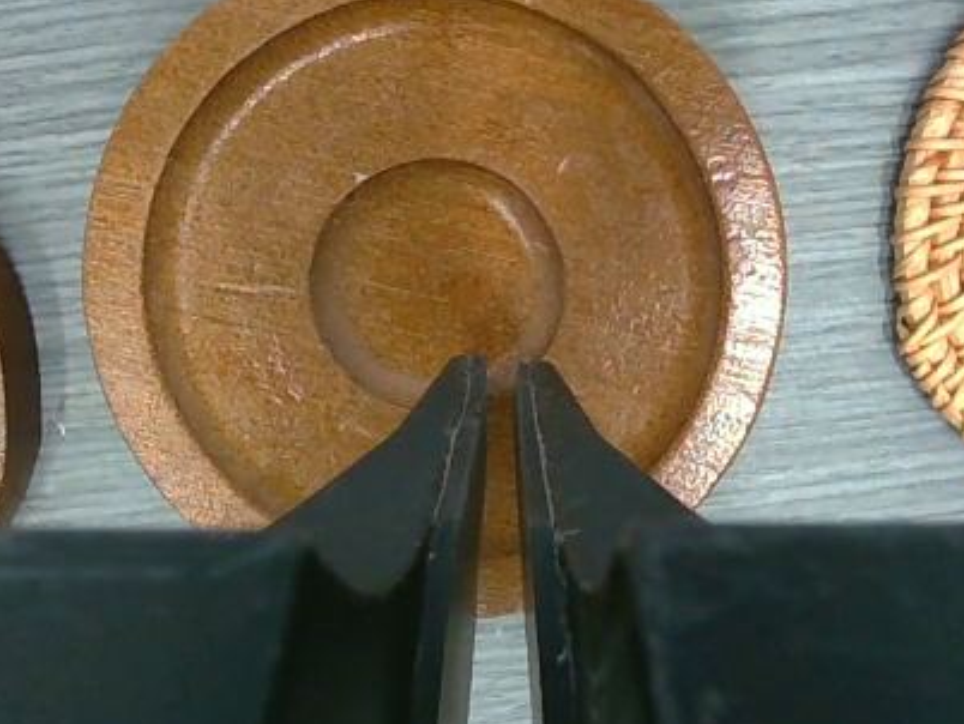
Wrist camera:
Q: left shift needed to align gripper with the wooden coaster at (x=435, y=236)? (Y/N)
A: Y.
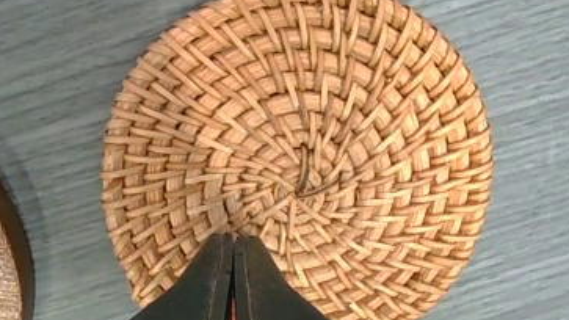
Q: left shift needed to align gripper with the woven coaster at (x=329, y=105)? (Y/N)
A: N.
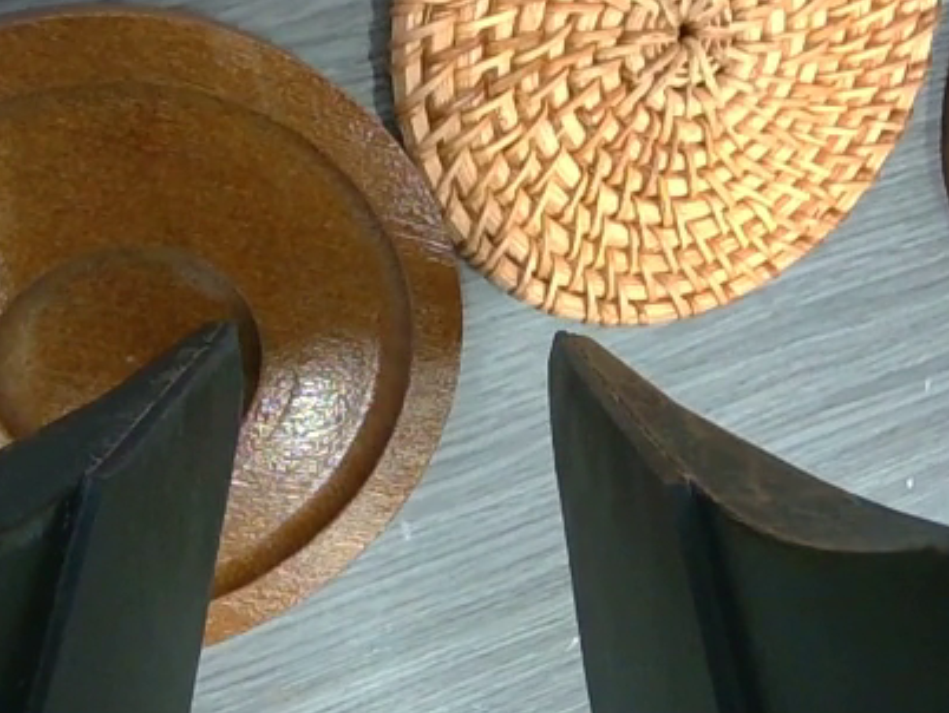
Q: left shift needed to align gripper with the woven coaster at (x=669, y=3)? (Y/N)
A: N.
